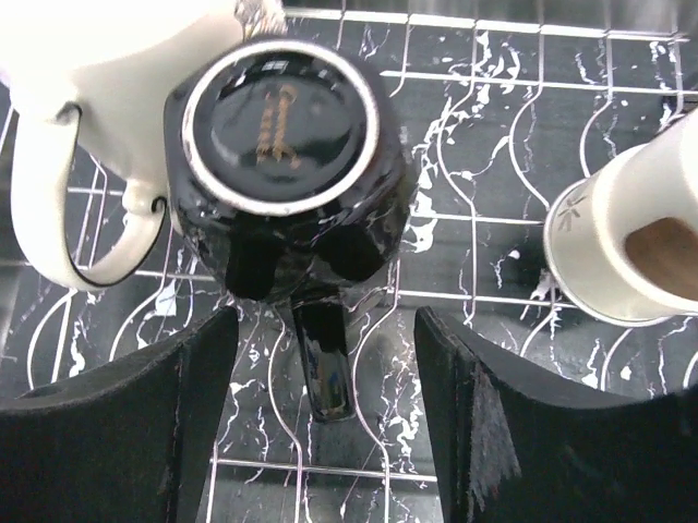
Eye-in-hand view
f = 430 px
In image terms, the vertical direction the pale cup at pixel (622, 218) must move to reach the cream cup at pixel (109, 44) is up.
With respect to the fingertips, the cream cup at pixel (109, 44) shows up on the left side of the frame.
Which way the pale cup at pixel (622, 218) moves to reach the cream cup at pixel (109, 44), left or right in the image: left.
